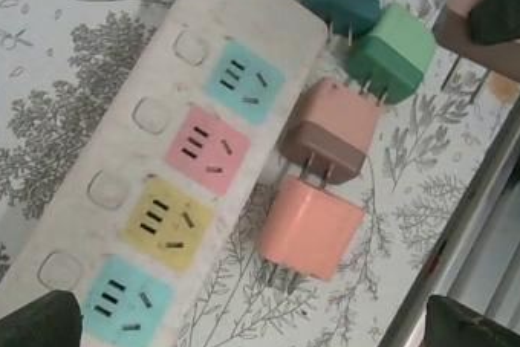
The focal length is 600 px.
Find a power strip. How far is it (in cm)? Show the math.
Location: (130, 236)
Edge pixels: (39, 225), (194, 301)
Span in the image = sqrt((194 - 39)^2 + (301 - 225)^2) = 173 px
Real span: about 7.6 cm
Depth = focal length * real span / span in the image = 600 * 7.6 / 173 = 26.4 cm
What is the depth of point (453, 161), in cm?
38.2
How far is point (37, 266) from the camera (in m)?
0.250
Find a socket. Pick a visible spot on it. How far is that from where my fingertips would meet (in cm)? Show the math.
Where the fingertips would meet: pixel (250, 306), depth: about 14.9 cm
Socket: pixel (208, 152), depth: about 28.7 cm
Ahead = object depth - fingertip depth = 28.7 - 14.9 = 13.8 cm
Right of the fingertips: about -1.9 cm
Down from the fingertips: about -5.6 cm
Straight-line distance = sqrt(ahead^2 + right^2 + down^2) = sqrt(13.8^2 + (-1.9)^2 + (-5.6)^2) = 15.0 cm
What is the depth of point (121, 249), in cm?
26.5
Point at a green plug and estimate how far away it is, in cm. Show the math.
Location: (389, 61)
Edge pixels: (368, 90), (422, 22)
Span in the image = sqrt((422 - 368)^2 + (90 - 22)^2) = 87 px
Real span: about 5.1 cm
Depth = focal length * real span / span in the image = 600 * 5.1 / 87 = 35.2 cm
